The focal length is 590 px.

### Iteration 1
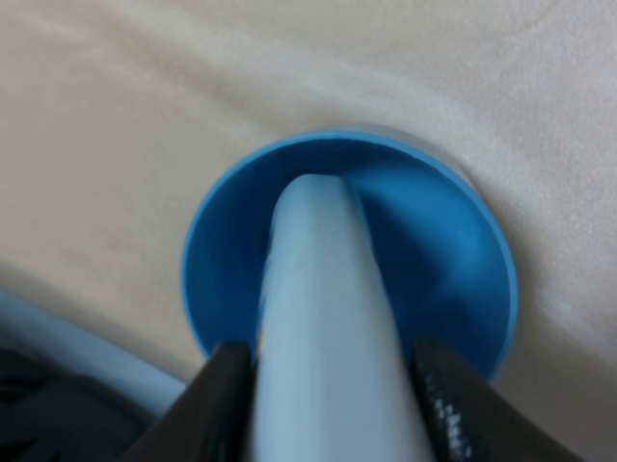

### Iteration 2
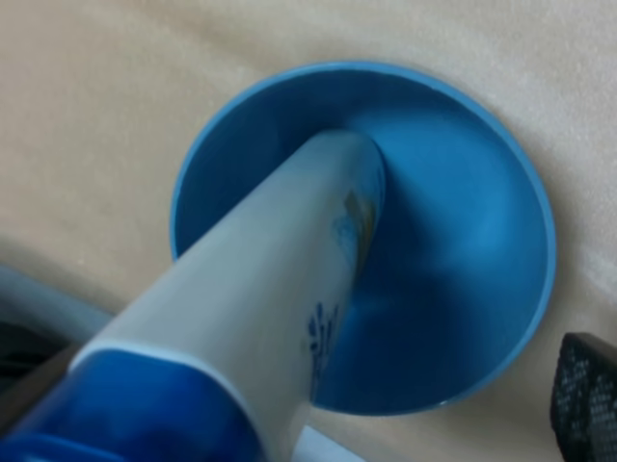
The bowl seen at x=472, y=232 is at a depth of 0.215 m.
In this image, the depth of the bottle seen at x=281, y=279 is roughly 0.106 m.
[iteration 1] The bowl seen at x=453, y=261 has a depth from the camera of 0.238 m.
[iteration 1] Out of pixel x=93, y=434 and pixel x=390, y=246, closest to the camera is pixel x=390, y=246.
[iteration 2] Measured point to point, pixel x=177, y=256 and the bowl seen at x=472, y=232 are 0.105 m apart.
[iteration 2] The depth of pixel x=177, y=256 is 0.185 m.
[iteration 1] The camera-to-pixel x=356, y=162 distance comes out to 0.228 m.
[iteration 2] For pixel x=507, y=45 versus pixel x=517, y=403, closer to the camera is pixel x=507, y=45.
